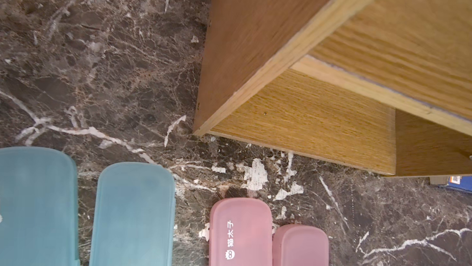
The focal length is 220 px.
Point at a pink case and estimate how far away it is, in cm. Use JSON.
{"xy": [241, 217], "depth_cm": 24.7}
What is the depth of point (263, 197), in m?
0.280
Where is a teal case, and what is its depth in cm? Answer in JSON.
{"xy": [135, 196], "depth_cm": 21.6}
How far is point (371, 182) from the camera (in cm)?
34.2
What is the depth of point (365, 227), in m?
0.330
